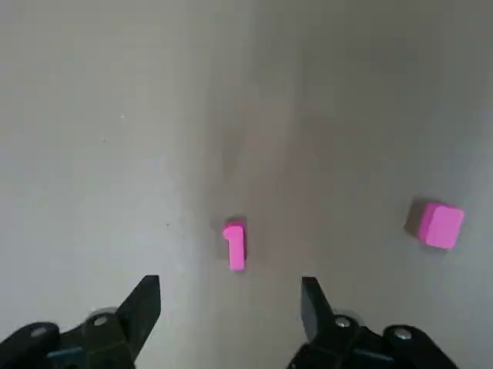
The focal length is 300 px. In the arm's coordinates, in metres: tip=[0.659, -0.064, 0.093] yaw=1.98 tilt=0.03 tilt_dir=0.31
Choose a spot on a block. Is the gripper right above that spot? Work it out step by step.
Block: at (439, 225)
Going straight down, the gripper lands at: (239, 235)
Offset right in the image ≈ 0.156 m
Offset up in the image ≈ 0.010 m
Image right, in the arm's axes = (cos(yaw), sin(yaw)) = (cos(1.98), sin(1.98)) = (-0.398, 0.917)
Image up, in the arm's axes = (-sin(yaw), cos(yaw)) = (-0.917, -0.398)
Move = offset right × image right + offset up × image up = 0.156 × (-0.398, 0.917) + 0.010 × (-0.917, -0.398) = (-0.071, 0.139) m
New position = tip + move = (0.659, -0.064) + (-0.071, 0.139) = (0.588, 0.075) m
Distance to move = √((-0.071)² + 0.139²) = 0.156 m
Lined up (within 0.02 m)? 0.156 ≥ 0.02, so no
